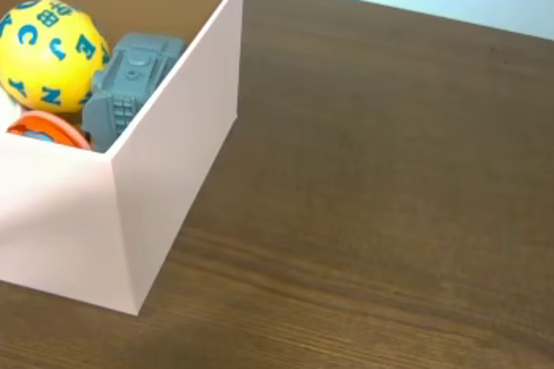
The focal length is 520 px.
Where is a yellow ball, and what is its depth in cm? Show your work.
Location: (51, 46)
Edge pixels: (20, 102), (72, 8)
Size in pixels = sqrt((72 - 20)^2 + (102 - 8)^2) = 107 px
Physical size: about 6.2 cm
Depth = focal length * physical size / size in pixels = 520 * 6.2 / 107 = 30.1 cm
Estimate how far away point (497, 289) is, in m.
0.300
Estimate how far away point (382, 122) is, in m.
0.410
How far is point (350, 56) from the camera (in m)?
0.483
